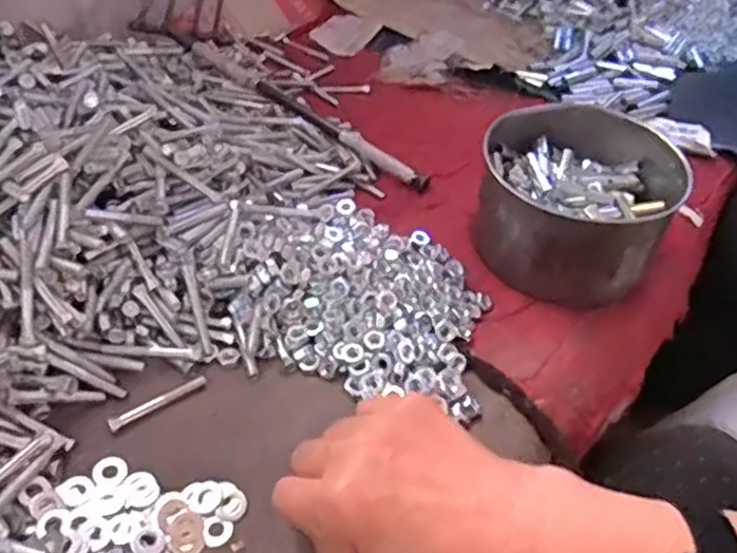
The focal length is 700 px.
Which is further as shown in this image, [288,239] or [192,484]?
[288,239]

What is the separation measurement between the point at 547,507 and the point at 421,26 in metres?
0.643

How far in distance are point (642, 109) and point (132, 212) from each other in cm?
48.4

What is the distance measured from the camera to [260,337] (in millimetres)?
437

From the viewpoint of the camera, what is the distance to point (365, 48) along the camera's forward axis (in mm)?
772

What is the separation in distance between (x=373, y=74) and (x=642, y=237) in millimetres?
374

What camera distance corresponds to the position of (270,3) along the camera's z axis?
787 mm

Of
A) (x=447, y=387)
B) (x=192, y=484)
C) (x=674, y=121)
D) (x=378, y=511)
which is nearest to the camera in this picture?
(x=378, y=511)

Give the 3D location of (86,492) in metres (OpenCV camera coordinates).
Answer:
(-0.145, 0.111, 0.361)

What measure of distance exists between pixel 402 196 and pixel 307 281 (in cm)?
15.7

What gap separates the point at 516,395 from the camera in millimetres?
418

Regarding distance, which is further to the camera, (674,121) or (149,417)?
(674,121)

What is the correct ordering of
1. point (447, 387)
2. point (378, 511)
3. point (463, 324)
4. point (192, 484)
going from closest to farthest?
point (378, 511) < point (192, 484) < point (447, 387) < point (463, 324)

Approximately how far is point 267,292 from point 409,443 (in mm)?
175

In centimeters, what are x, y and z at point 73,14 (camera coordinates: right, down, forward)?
(-25.7, -22.8, 60.9)

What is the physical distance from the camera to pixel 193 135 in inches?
20.43

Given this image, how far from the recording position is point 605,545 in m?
0.285

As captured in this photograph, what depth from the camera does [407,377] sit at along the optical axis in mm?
417

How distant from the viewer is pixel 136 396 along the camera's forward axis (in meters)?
0.414

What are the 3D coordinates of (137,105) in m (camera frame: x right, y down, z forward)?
(-0.164, -0.122, 0.500)

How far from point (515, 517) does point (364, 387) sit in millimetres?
148

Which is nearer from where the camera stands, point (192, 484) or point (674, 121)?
point (192, 484)

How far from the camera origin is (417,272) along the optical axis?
477mm
